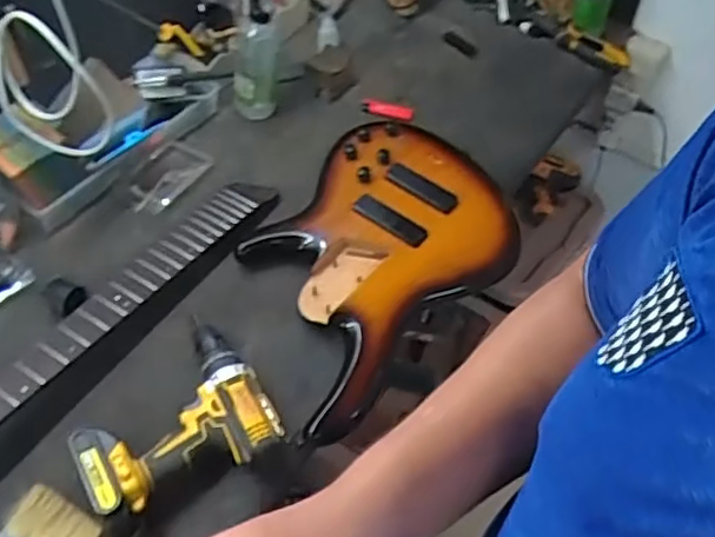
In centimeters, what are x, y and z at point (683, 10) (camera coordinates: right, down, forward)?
(61.7, -48.9, 133.3)

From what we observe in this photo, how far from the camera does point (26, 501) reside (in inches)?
28.21

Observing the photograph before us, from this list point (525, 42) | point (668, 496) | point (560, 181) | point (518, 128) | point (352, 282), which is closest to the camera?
point (668, 496)

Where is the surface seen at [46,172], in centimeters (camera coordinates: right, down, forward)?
(-40.6, -12.5, 92.8)

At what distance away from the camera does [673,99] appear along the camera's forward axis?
1395 mm

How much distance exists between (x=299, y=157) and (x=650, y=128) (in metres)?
0.770

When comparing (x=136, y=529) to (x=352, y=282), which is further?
(x=352, y=282)

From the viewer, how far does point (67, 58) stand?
591 mm

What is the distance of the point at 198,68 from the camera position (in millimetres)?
1105

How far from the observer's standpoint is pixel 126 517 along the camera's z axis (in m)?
0.707

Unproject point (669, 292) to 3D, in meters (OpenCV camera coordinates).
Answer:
(0.127, 0.010, 0.286)

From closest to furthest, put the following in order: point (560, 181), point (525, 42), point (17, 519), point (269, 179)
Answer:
point (17, 519) < point (269, 179) < point (525, 42) < point (560, 181)

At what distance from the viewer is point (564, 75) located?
1.249 m

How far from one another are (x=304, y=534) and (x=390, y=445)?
77 mm

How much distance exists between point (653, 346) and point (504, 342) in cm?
18.0

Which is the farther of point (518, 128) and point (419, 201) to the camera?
point (518, 128)

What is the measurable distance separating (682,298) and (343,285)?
65.1 centimetres

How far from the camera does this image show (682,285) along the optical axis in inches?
11.02

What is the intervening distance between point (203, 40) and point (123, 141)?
0.253 metres

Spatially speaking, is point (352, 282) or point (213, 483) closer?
point (213, 483)

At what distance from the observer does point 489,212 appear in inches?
38.68

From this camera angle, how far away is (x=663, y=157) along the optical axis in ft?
4.682

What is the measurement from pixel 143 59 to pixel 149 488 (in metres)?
0.680
